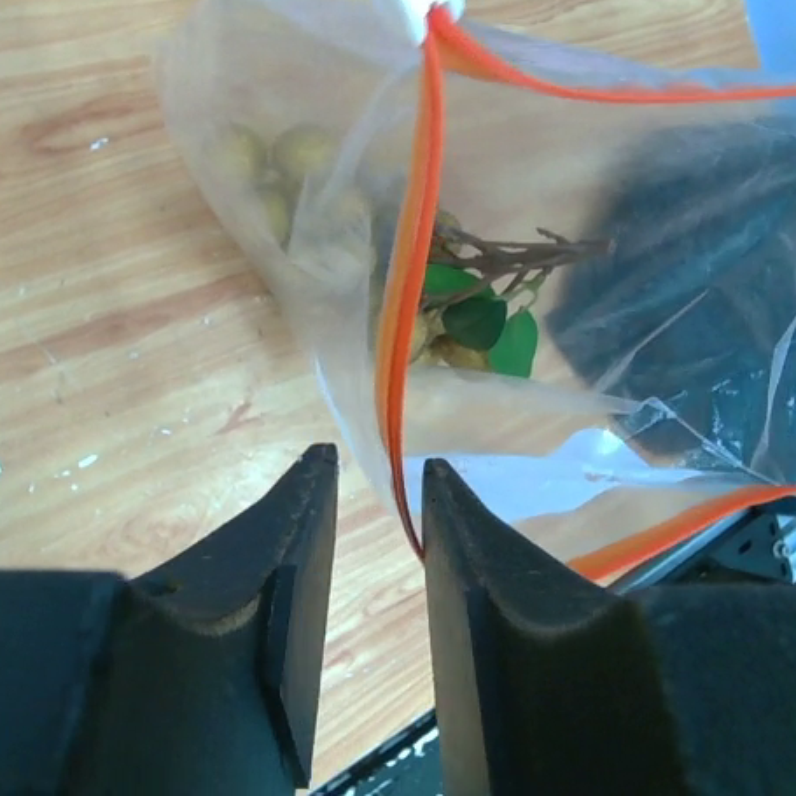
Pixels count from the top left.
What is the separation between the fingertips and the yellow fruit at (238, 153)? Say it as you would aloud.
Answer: Twenty-five centimetres.
